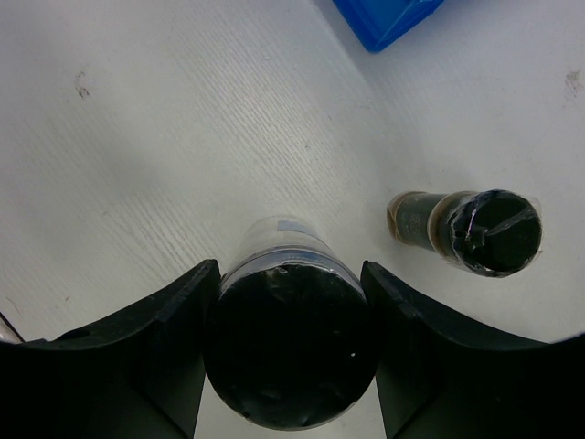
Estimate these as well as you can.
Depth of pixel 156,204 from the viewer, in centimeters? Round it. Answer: about 25 centimeters
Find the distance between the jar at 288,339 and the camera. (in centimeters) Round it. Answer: about 10 centimeters
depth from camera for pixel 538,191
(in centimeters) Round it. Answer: about 27 centimeters
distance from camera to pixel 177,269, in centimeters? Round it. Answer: about 25 centimeters
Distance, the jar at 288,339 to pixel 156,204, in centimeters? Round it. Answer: about 18 centimeters
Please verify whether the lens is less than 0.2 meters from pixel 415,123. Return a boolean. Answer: false
